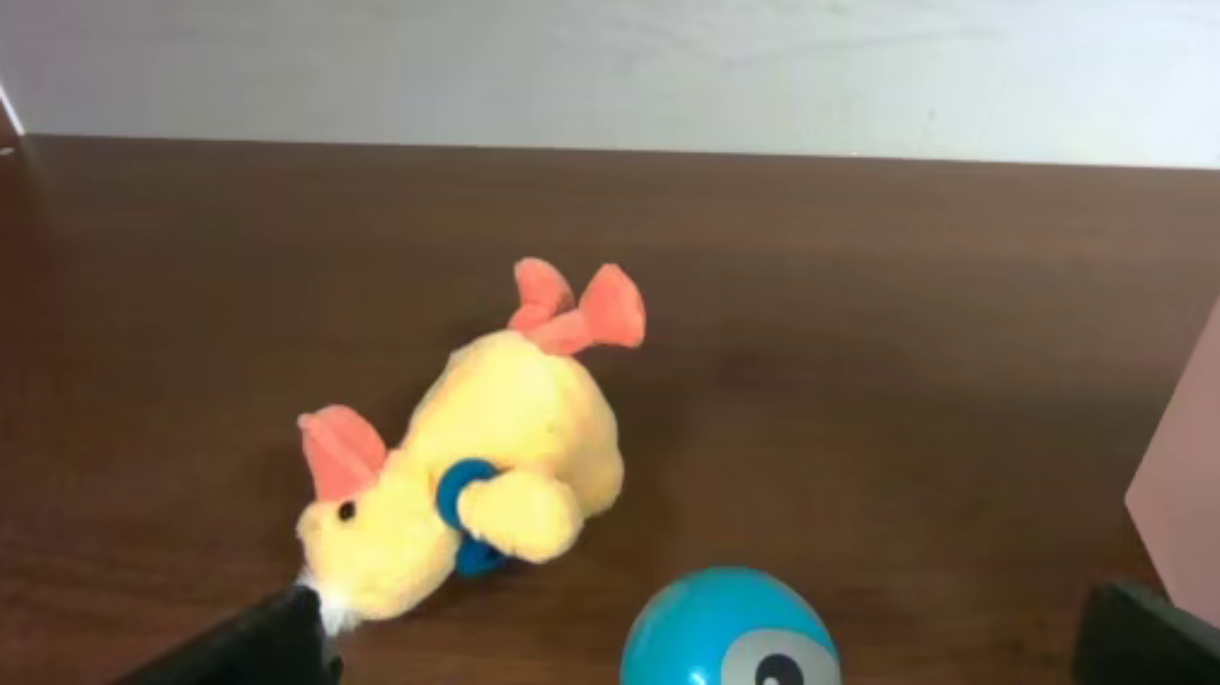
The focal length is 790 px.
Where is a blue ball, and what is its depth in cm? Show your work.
Location: (727, 683)
Endpoints: (620, 675), (838, 675)
Size in the image = 838 − 620 = 218 px
Physical size ≈ 5.5 cm
Distance from the camera = focal length × physical size ÷ size in the image = 790 × 5.5 ÷ 218 = 19.9 cm
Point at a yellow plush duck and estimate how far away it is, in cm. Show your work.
Location: (502, 470)
Endpoints: (305, 574), (643, 335)
Size in the image = √((643 − 305)² + (574 − 335)²) = 414 px
Physical size ≈ 13.2 cm
Distance from the camera = focal length × physical size ÷ size in the image = 790 × 13.2 ÷ 414 = 25.2 cm
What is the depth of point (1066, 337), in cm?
40.5
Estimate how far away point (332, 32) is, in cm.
56.5
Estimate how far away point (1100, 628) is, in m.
0.091
